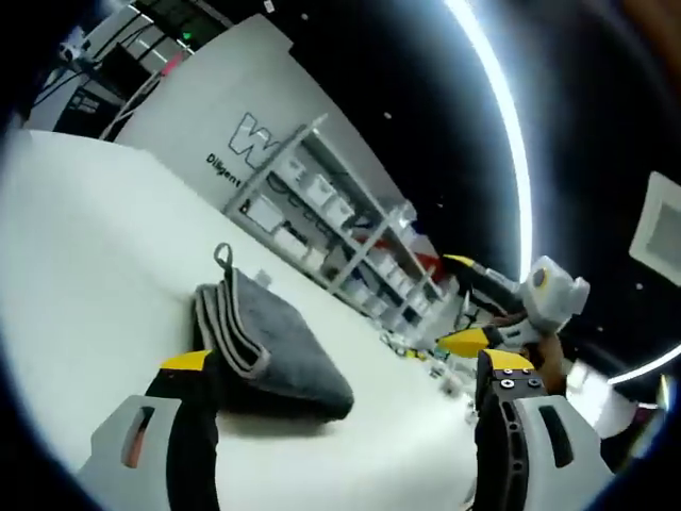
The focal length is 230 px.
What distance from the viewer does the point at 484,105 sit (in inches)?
62.20

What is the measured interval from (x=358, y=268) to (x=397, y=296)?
1061 millimetres

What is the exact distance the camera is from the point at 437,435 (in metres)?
0.349

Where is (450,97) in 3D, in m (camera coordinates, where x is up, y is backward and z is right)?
(1.667, -1.766, 1.126)

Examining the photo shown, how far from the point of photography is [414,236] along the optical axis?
348.9cm

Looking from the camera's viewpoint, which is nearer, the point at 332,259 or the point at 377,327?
the point at 377,327

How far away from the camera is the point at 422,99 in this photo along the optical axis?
6.567 ft

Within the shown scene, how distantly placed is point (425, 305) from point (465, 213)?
6.376ft

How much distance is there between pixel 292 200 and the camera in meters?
2.858

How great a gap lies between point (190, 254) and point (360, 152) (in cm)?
323.0

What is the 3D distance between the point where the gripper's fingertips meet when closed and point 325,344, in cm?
39.9

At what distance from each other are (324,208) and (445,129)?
1755mm

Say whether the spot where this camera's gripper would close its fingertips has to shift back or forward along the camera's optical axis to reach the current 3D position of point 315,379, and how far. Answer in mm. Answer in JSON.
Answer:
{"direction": "forward", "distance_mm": 50}

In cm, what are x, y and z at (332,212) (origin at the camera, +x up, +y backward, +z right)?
(47.2, -248.1, -13.1)

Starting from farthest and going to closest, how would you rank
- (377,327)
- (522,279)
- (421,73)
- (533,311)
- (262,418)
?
1. (522,279)
2. (421,73)
3. (377,327)
4. (533,311)
5. (262,418)

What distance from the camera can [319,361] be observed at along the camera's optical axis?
20.9 centimetres

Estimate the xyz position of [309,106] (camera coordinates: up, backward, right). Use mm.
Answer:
(1942, -2488, -463)

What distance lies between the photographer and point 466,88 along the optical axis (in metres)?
1.546

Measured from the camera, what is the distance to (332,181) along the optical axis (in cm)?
301.2

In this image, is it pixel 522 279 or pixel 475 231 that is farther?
pixel 475 231

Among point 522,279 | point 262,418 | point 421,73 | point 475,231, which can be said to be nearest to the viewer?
point 262,418

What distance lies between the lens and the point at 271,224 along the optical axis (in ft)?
8.069

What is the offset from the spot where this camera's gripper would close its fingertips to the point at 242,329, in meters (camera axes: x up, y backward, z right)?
(-0.012, -0.045, -0.083)

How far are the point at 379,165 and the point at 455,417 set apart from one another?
348.0cm

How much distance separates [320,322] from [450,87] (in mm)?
2459

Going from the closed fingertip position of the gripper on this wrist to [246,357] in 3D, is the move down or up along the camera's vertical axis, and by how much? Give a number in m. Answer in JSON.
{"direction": "down", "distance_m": 0.027}

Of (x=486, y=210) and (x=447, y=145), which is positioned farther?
(x=486, y=210)
